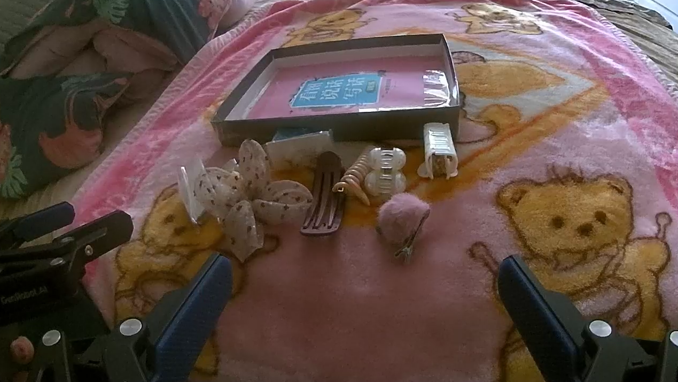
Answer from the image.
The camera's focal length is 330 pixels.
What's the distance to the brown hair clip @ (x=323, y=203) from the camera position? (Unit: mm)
It's 291 mm away.
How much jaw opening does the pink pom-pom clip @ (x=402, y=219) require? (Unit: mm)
It's about 36 mm across.
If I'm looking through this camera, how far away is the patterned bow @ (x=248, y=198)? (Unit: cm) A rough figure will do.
Maybe 29 cm.
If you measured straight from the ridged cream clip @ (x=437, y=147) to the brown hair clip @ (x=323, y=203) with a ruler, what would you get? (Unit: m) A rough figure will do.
I get 0.11 m.
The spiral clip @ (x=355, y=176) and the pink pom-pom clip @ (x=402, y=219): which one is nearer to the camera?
That would be the pink pom-pom clip.
